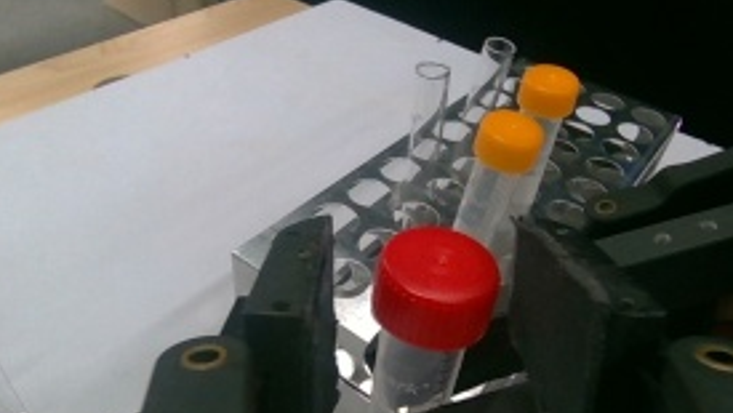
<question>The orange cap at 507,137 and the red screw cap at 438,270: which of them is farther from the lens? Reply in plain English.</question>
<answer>When the orange cap at 507,137 and the red screw cap at 438,270 are compared by camera distance, the farther is the orange cap.</answer>
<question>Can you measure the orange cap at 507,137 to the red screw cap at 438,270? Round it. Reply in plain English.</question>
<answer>The Euclidean distance from the orange cap at 507,137 to the red screw cap at 438,270 measures 4 in.</answer>
